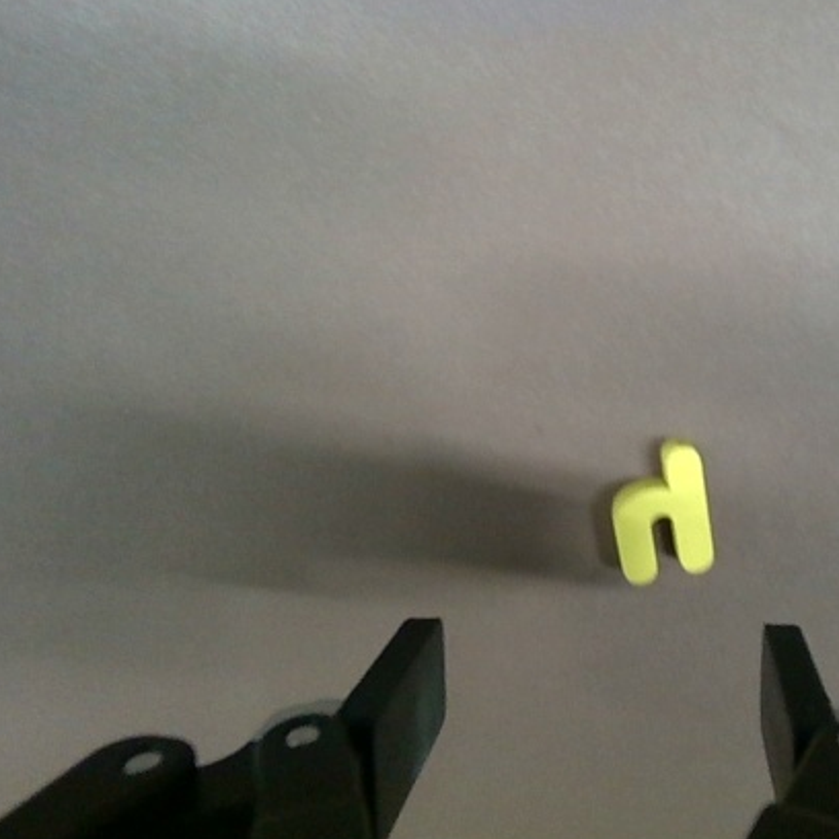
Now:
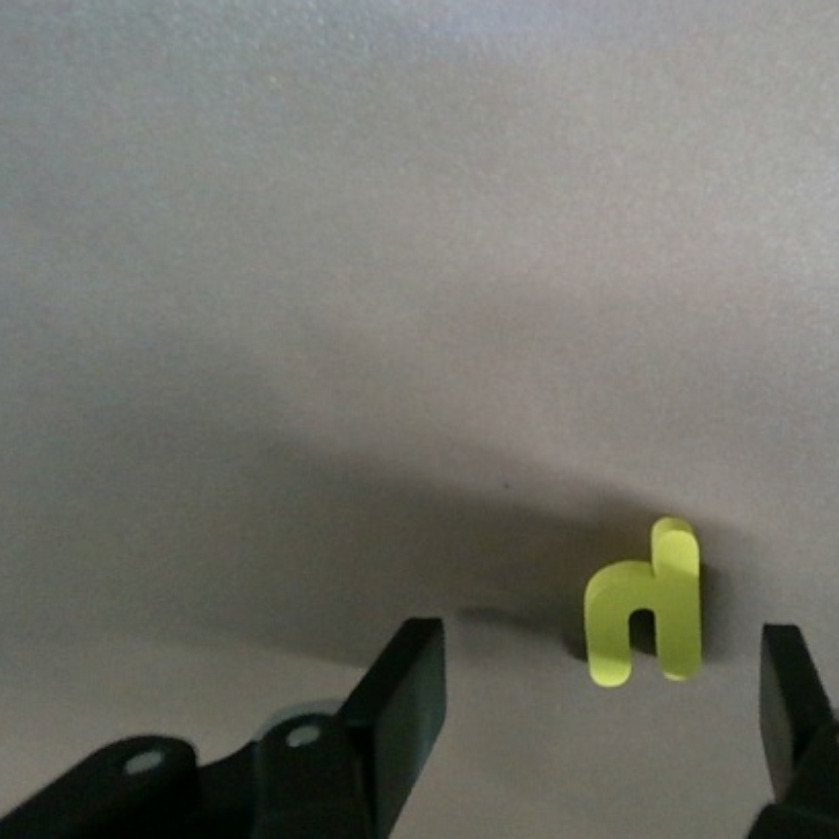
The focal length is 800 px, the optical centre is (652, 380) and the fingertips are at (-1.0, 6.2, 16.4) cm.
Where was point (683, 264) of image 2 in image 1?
[662, 231]
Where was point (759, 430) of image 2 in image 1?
[739, 360]
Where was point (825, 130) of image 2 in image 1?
[764, 109]
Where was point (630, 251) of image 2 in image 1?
[618, 225]
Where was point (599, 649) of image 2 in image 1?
[628, 553]
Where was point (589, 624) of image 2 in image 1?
[617, 531]
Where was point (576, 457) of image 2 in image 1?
[592, 397]
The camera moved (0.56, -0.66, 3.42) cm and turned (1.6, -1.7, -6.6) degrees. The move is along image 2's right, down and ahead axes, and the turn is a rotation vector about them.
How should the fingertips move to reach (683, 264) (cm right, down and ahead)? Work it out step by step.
In image 1: (662, 231)
Lens distortion: small
Corrected for the turn = (662, 231) rotated by (-1.6, 1.7, 6.6) degrees = (701, 257)
Disparity in x = 701 - 683 = 18 px
Pixels from centre = 701 - 652 = 49 px
Depth = (focal length × move right - pixels from centre × move ahead) / disparity = (800 × 0.56 - 49 × 3.42) / 18 = (448 - 167.58) / 18 = 280.42 / 18 = 15.6 cm
Right of the camera = (x - centre x) × depth / focal length = (683 - 652) × 15.6 / 800 = 0.6 cm
Down from the camera = (y - centre y) × depth / focal length = (264 - 380) × 15.6 / 800 = -2.3 cm
Offset = (right, down, depth) - fingertips = (0.6, -2.3, 15.6) - (-1.0, 6.2, 16.4) = (1.6, -8.5, -0.8) cm
Would the fingertips close on that exact spot? no
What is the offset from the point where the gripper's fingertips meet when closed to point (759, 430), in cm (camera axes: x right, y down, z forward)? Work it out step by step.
In image 1: (739, 360)
Lens distortion: small
Corrected for the turn = (739, 360) rotated by (-1.6, 1.7, 6.6) degrees = (763, 394)
Disparity in y = 394 - 430 = -36 px
Pixels from centre = 394 - 380 = 14 px
Depth = (focal length × move down - pixels from centre × move ahead) / disparity = (800 × (-0.66) - 14 × 3.42) / (-36) = (-528 - 47.88) / (-36) = -575.88 / (-36) = 16.0 cm
Right of the camera = (x - centre x) × depth / focal length = (759 - 652) × 16.0 / 800 = 2.1 cm
Down from the camera = (y - centre y) × depth / focal length = (430 - 380) × 16.0 / 800 = 1.0 cm
Offset = (right, down, depth) - fingertips = (2.1, 1.0, 16.0) - (-1.0, 6.2, 16.4) = (3.1, -5.2, -0.4) cm
Would the fingertips close on that exact spot? no
